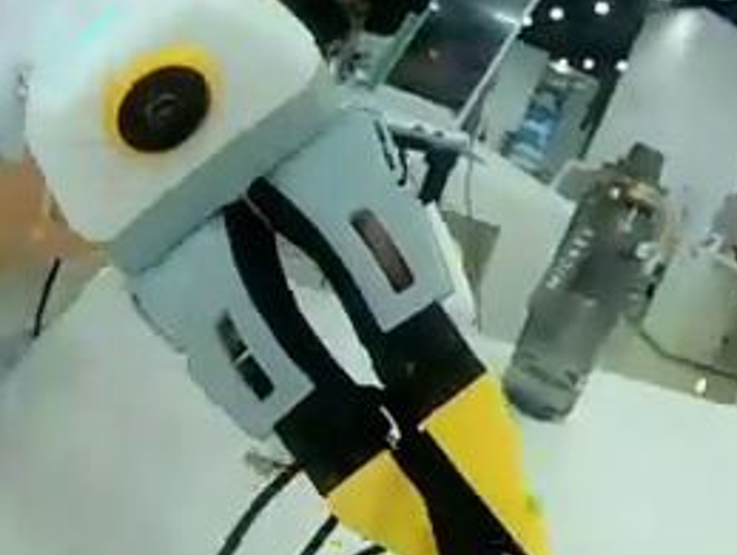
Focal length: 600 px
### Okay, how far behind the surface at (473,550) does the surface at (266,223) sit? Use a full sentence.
Along the optical axis, the surface at (266,223) is offset behind the surface at (473,550) by 5.9cm.

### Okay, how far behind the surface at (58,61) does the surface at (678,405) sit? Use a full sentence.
Along the optical axis, the surface at (678,405) is offset behind the surface at (58,61) by 52.1cm.

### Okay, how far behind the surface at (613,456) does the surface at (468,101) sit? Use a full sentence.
Along the optical axis, the surface at (468,101) is offset behind the surface at (613,456) by 20.0cm.

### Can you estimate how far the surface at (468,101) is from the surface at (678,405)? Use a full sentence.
The direct distance between the surface at (678,405) and the surface at (468,101) works out to 44.3cm.

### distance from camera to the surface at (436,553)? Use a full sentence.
Along the camera's viewing axis, the surface at (436,553) is 12.4cm out.

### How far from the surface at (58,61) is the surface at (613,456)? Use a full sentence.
The Euclidean distance from the surface at (613,456) to the surface at (58,61) measures 50.0cm.

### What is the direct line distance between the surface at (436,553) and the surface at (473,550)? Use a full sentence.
In the real scene, the surface at (436,553) and the surface at (473,550) are separated by 1.0cm, point to point.

